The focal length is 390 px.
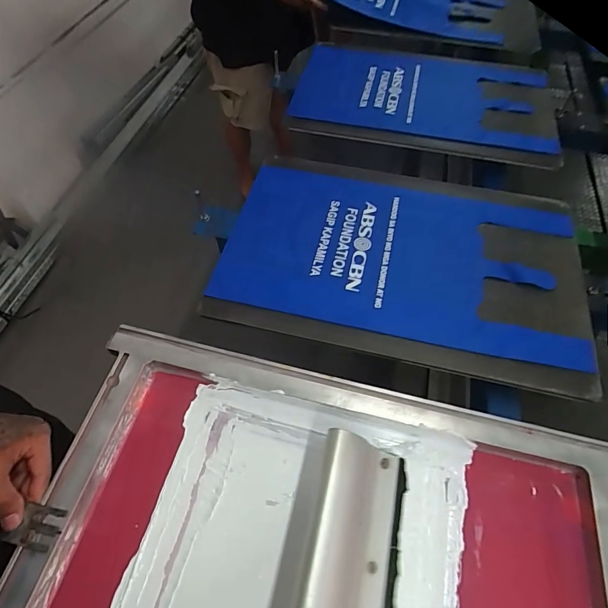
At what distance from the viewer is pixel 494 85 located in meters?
1.043

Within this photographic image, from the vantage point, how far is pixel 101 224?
1.681 m

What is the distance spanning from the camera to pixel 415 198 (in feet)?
2.511

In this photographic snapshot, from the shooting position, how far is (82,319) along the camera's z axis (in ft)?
5.226

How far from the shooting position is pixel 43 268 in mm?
1553

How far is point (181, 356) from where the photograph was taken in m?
0.514

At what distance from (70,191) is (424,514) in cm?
178.1

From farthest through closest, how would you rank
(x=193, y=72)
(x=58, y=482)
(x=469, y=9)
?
(x=193, y=72), (x=469, y=9), (x=58, y=482)

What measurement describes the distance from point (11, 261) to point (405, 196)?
145.8 cm

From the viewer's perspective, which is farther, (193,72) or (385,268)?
(193,72)

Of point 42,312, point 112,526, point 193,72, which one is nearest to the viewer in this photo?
point 112,526

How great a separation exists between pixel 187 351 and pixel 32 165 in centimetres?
130.5

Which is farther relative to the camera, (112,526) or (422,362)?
(112,526)

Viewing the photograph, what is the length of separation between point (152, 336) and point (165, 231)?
55.83 inches

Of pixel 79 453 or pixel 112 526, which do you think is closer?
pixel 79 453

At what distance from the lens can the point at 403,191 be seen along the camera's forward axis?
0.774m

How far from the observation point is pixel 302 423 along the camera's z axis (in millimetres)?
503

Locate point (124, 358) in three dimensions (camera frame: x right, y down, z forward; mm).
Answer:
(-237, 72, 512)

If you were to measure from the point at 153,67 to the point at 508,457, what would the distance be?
95.34 inches

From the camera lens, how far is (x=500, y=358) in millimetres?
571

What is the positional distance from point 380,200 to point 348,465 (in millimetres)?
511

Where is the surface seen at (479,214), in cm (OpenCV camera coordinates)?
(33.1, -16.9, 72.9)

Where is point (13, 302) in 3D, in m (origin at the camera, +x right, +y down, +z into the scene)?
(-1.117, -0.006, 1.493)
